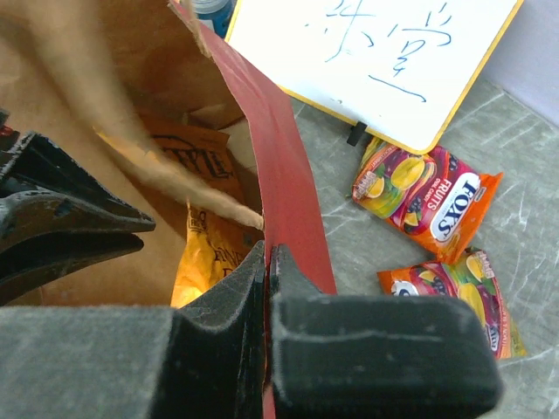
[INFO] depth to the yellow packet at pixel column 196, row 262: 10 inches.
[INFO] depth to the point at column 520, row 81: 19 inches.
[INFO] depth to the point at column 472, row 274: 16 inches.
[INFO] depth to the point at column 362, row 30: 16 inches.
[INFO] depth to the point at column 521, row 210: 18 inches.
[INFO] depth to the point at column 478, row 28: 15 inches.
